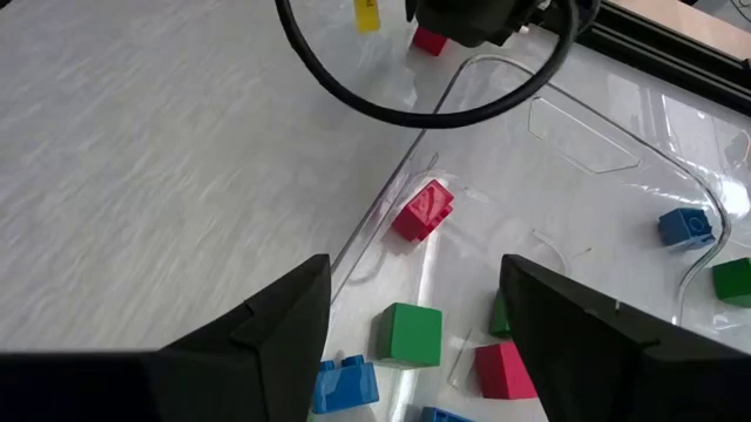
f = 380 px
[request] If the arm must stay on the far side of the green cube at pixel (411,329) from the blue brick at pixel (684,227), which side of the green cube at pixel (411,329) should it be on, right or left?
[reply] left
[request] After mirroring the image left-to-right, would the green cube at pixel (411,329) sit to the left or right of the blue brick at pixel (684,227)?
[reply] right
